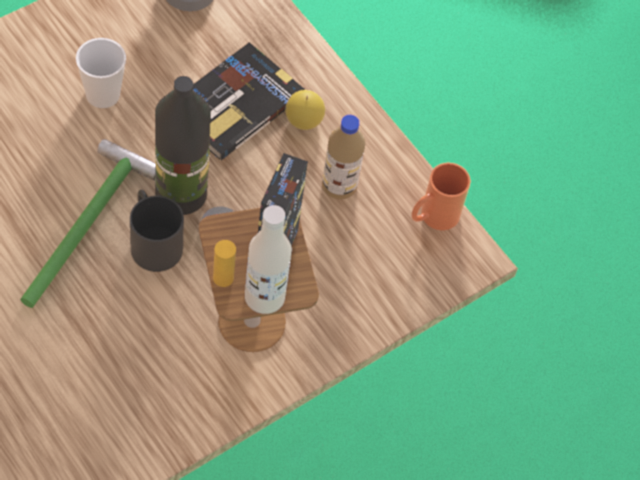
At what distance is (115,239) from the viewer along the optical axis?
105.99 inches

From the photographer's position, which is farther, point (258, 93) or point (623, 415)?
point (623, 415)

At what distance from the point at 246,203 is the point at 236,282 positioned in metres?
0.335

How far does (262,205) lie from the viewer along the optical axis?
7.525ft

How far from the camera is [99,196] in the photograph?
2.702 metres

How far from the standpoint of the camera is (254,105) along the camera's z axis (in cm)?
283.0

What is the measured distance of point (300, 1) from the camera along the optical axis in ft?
12.900

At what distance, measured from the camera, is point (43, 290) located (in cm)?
261.4

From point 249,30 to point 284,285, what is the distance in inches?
28.49

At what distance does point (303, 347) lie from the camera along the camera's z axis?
2619 millimetres

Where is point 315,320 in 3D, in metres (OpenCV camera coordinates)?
(-0.007, 0.131, 2.646)

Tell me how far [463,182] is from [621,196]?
3.616 ft

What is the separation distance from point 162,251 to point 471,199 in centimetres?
122.8

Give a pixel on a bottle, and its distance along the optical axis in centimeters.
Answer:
(268, 264), 229.5 centimeters

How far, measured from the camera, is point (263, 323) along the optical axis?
2626 millimetres

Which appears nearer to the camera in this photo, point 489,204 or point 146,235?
point 146,235

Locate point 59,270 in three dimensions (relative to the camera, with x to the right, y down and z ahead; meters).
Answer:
(-0.422, 0.049, 2.644)

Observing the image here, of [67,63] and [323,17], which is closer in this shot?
[67,63]
